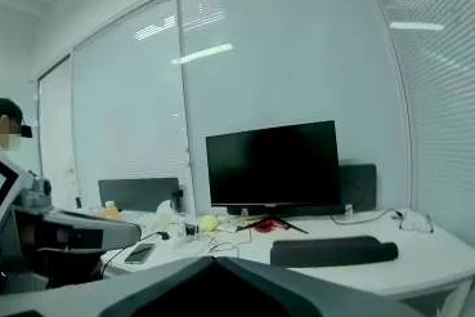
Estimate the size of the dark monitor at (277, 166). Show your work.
Physical size: about 60.9 cm
Endpoints: (209, 172), (338, 162)
Size in pixels = sqrt((338 - 209)^2 + (172 - 162)^2) = 129 px
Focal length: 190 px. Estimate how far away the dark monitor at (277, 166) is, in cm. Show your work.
Depth = focal length * physical size / size in pixels = 190 * 60.9 / 129 = 89.7 cm
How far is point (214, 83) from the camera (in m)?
1.135
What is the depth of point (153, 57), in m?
1.285
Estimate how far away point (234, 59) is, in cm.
107.4
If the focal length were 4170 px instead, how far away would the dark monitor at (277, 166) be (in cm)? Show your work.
Depth = focal length * physical size / size in pixels = 4170 * 60.9 / 129 = 1968.6 cm
